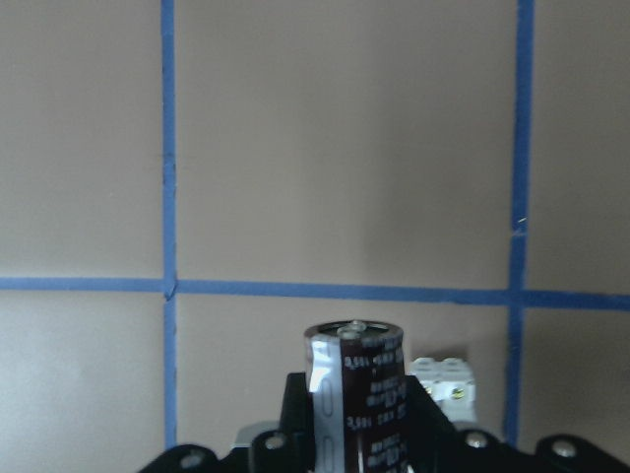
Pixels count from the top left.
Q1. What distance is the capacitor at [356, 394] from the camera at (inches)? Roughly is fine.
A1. 5

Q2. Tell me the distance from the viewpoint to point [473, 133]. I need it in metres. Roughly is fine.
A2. 0.29

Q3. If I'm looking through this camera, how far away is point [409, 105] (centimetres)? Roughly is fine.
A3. 29

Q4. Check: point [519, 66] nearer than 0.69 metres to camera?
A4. yes

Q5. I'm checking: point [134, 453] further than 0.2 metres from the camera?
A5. yes

